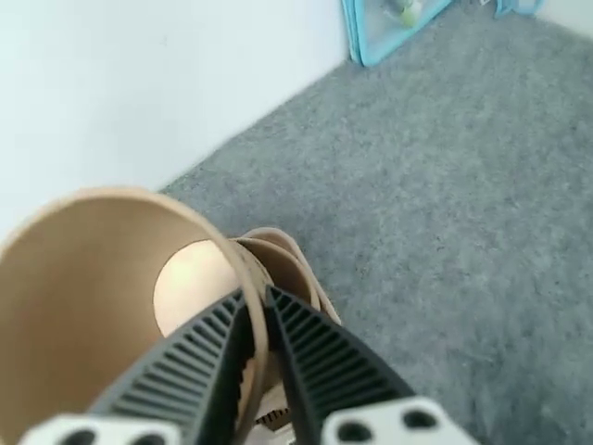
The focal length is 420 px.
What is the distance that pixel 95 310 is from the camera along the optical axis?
161mm

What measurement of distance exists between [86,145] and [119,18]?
11.3cm

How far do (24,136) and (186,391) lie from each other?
0.328 meters

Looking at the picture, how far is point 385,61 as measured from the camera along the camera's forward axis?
48.8 cm

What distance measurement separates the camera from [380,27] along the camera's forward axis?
0.471 metres

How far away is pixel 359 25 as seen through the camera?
0.451 metres

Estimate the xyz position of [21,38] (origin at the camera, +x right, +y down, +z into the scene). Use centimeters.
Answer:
(-18.5, -12.5, 28.2)

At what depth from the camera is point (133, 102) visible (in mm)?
375

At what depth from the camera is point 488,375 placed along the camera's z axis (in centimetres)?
30.0

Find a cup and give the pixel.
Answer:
[84, 269]

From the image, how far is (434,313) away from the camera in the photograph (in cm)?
32.8

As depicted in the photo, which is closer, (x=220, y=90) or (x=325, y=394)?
(x=325, y=394)

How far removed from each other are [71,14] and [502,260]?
0.374 m

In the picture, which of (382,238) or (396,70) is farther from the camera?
(396,70)

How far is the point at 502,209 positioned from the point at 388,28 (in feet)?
0.817

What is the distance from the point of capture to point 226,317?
107 millimetres

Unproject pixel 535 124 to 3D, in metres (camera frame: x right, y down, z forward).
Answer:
(0.235, -0.098, 0.414)

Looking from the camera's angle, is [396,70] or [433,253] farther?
[396,70]
